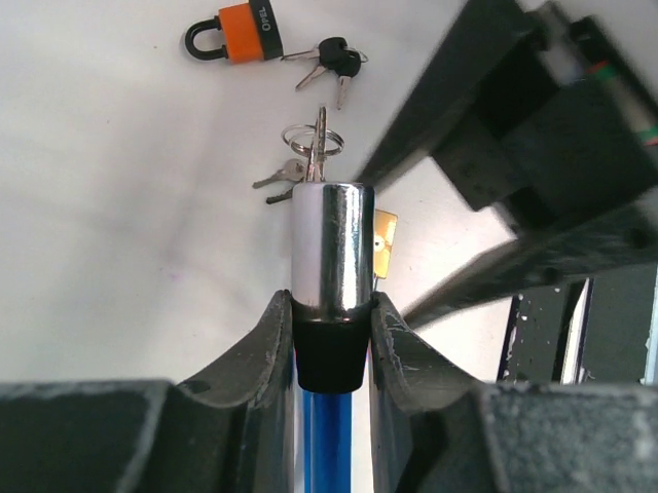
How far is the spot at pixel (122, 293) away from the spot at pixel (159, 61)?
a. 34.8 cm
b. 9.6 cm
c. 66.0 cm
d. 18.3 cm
d
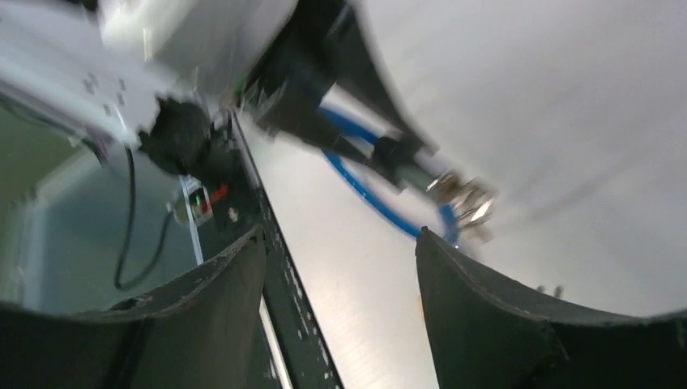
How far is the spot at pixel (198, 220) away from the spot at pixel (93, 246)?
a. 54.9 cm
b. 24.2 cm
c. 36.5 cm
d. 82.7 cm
b
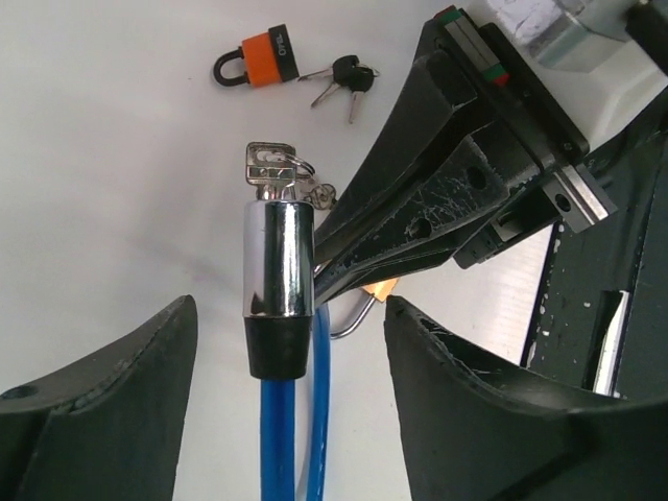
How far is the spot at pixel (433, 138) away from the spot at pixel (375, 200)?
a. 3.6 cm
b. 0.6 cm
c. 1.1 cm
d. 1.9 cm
a
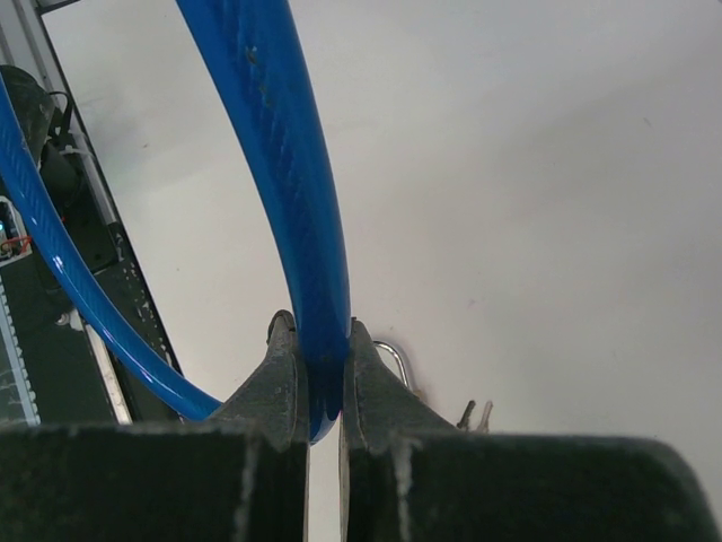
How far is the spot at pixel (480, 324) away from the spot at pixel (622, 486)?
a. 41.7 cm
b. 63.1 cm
a
